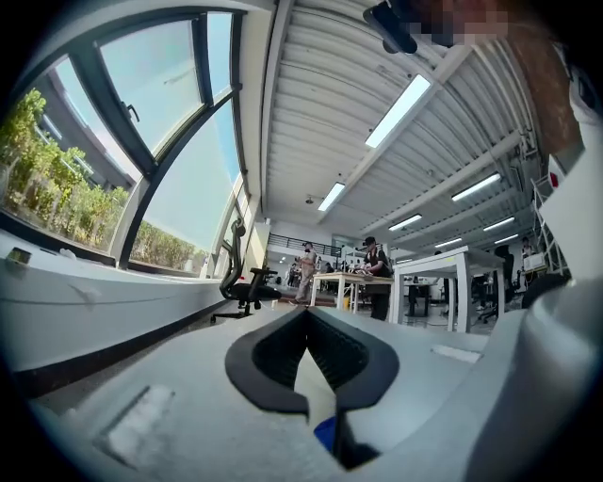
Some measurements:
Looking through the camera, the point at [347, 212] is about 423.7 centimeters away.
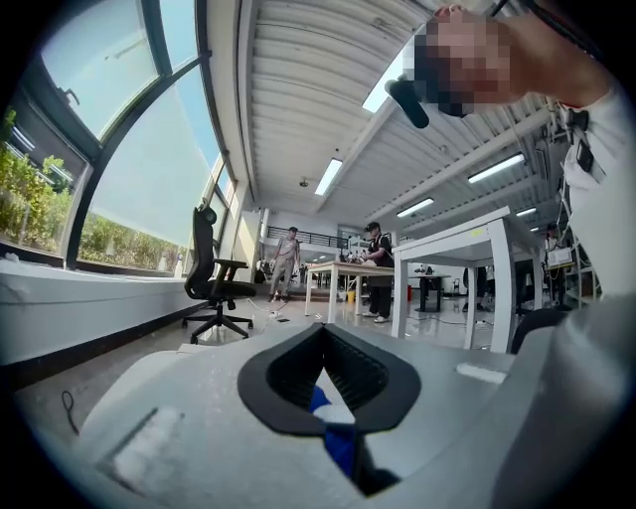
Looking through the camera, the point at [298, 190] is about 375.9 centimeters away.
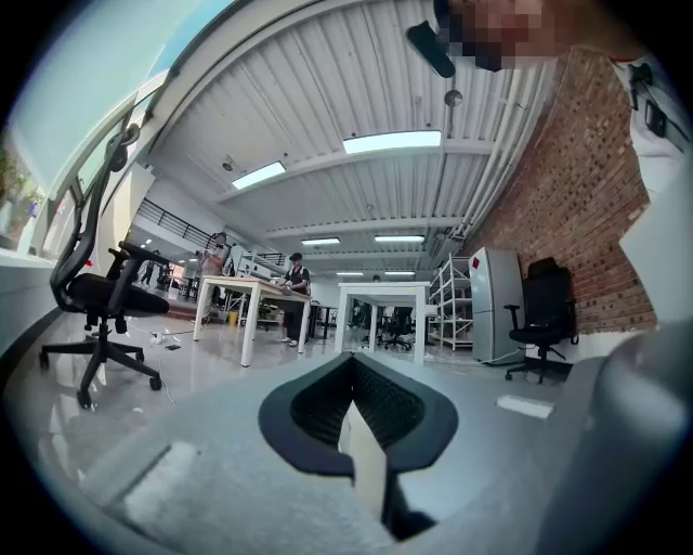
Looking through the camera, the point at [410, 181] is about 252.6 centimeters away.
